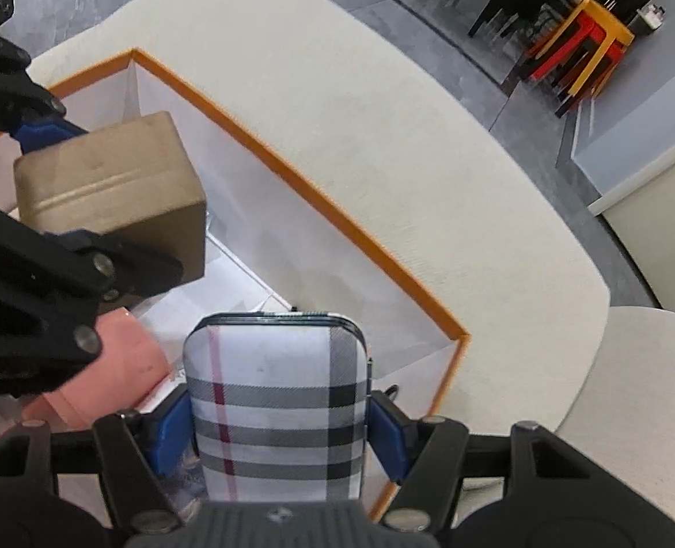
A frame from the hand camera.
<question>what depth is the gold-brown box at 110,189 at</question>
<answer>0.121 meters</answer>
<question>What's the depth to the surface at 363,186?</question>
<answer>0.337 meters</answer>
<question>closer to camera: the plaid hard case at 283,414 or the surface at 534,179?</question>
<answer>the plaid hard case at 283,414</answer>
